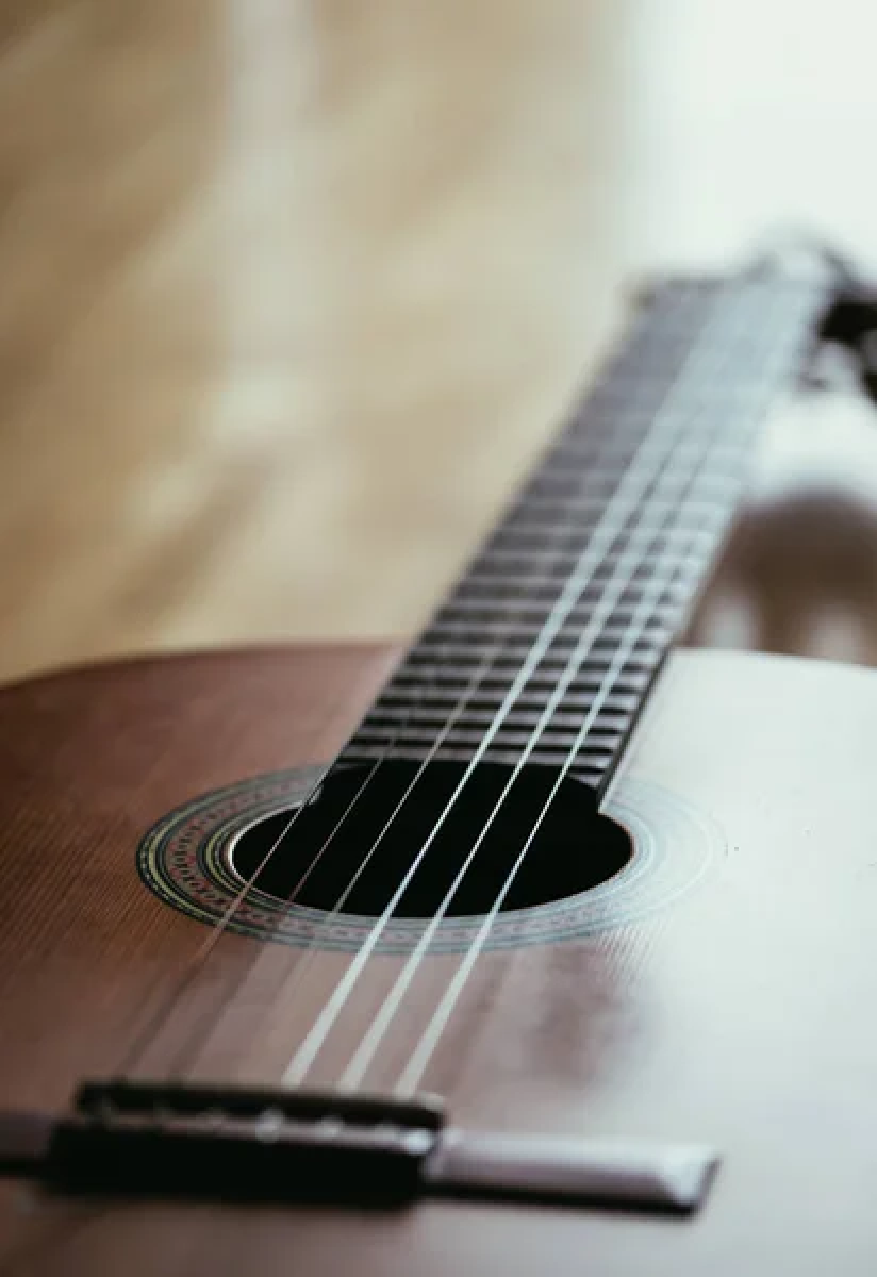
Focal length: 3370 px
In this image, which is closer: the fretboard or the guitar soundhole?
the guitar soundhole
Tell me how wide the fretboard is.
about 5.1 cm
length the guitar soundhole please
about 8.5 cm
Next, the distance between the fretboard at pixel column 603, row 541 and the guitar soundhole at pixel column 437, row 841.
about 15.0 cm
